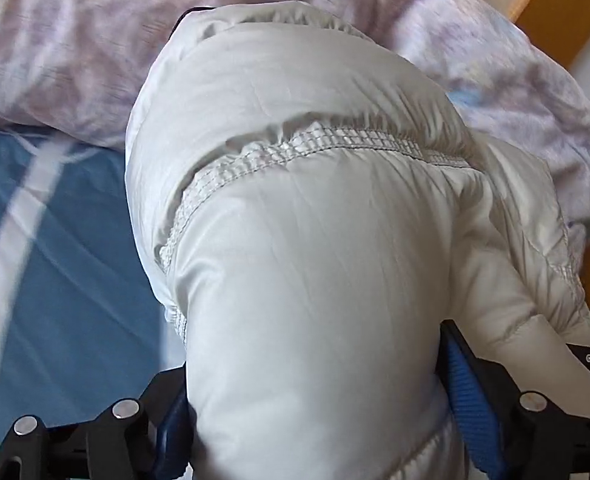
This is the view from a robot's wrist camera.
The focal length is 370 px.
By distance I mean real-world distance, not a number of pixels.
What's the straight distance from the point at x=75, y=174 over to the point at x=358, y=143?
Approximately 25.5 centimeters.
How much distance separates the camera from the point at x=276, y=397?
Approximately 8.5 centimeters.
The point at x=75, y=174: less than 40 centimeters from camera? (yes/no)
Yes.
